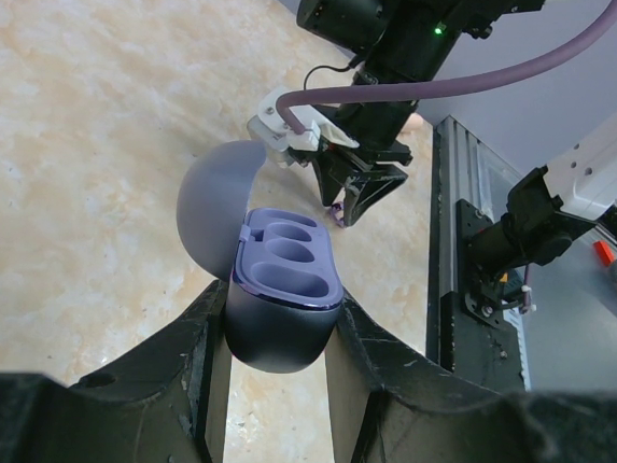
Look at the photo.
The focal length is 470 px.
Estimate the distance from the camera to the spot at <468, 27>.
a) 548mm b) 334mm c) 123mm d) 203mm
Answer: b
Estimate the distance from the camera to the spot at <197, 429>.
a) 167mm b) 316mm c) 89mm d) 596mm
Answer: c
Estimate the distance from the camera to the spot at <1, 317>.
a) 57mm b) 124mm c) 271mm d) 26mm
Answer: c
